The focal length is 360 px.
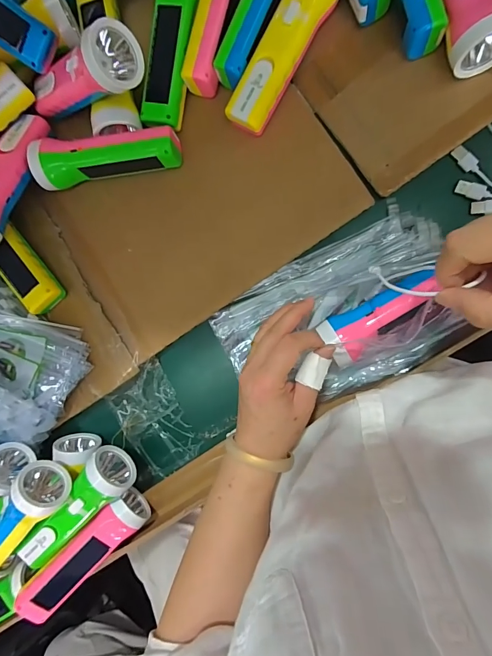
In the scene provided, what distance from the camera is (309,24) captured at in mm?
356

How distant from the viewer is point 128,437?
0.463 metres

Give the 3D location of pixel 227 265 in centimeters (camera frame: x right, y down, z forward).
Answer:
(-2.1, -7.3, 42.3)

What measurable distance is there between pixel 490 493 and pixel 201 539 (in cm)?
24.7

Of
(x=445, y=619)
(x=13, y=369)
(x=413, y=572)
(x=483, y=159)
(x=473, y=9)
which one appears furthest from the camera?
(x=13, y=369)

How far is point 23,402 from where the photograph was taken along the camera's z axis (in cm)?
40.3

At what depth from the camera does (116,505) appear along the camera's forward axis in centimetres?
41.4

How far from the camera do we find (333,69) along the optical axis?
388 mm

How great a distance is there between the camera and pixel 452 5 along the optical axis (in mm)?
331

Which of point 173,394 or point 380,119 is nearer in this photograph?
point 380,119

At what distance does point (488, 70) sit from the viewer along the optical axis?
13.51 inches

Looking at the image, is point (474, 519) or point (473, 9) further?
point (473, 9)

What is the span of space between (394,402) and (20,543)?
0.426 m

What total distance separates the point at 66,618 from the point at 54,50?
1.082m

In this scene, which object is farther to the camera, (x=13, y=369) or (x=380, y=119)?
(x=13, y=369)

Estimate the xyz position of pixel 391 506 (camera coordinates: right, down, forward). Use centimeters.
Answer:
(9.2, 11.3, 23.2)

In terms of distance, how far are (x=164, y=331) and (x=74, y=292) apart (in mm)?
118

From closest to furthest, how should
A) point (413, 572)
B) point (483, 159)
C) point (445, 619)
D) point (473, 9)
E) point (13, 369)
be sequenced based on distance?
1. point (445, 619)
2. point (413, 572)
3. point (473, 9)
4. point (483, 159)
5. point (13, 369)

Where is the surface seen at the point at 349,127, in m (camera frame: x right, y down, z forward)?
(0.110, -0.213, 0.387)

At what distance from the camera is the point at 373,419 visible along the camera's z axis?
1.053ft

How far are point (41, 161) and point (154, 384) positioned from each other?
0.917 ft

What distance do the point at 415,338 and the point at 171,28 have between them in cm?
40.8

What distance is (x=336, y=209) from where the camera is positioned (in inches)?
15.32
